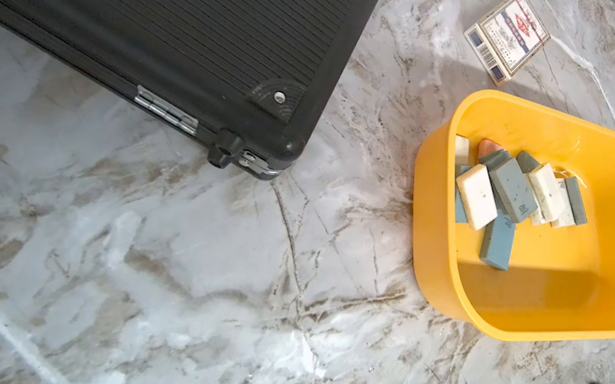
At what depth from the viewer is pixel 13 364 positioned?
0.223 meters

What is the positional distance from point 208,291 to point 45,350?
0.076 m

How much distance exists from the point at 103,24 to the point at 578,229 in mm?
402

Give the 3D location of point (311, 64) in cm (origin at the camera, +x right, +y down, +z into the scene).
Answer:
(0.4, -6.8, 23.0)

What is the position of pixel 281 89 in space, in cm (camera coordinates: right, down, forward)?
(-1.2, -5.1, 21.7)

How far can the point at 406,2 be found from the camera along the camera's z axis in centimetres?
33.7

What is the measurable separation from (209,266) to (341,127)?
0.127 m

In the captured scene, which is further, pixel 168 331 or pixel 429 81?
pixel 429 81

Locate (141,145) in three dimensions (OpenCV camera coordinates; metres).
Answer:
(-0.093, -0.025, 0.255)

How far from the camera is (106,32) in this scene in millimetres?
204

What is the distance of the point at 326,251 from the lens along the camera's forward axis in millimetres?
277

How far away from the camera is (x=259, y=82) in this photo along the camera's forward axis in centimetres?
21.9

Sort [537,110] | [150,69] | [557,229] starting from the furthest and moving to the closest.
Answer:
[557,229] > [537,110] > [150,69]

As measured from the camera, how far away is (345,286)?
0.908 feet

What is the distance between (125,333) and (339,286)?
0.123m

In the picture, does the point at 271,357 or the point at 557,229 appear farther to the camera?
the point at 557,229

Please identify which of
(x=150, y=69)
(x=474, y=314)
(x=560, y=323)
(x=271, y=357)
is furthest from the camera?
(x=560, y=323)

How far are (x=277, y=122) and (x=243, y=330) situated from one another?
0.393ft

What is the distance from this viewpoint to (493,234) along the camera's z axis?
30.5 cm

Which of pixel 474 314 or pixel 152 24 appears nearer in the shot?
pixel 152 24

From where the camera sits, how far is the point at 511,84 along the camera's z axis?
1.194 feet

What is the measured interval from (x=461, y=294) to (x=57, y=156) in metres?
0.236

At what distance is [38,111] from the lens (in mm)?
244
